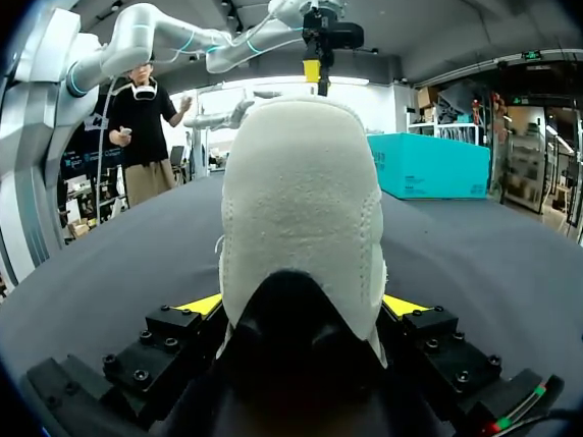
Order the surface at (348, 84) and the surface at (482, 172) by distance to the camera: which is closest?
=> The surface at (482, 172).
What is the depth value of the surface at (431, 104), in metres?
=> 3.306 m.
The surface at (436, 282) vs the surface at (150, 121), which is nearer the lens?
=> The surface at (436, 282).
I want to know how far the surface at (349, 97) is from the camera. (in metres)
=> 4.210 m.
What's the distance from my viewpoint to the surface at (129, 123), in metres?
=> 0.923 m.
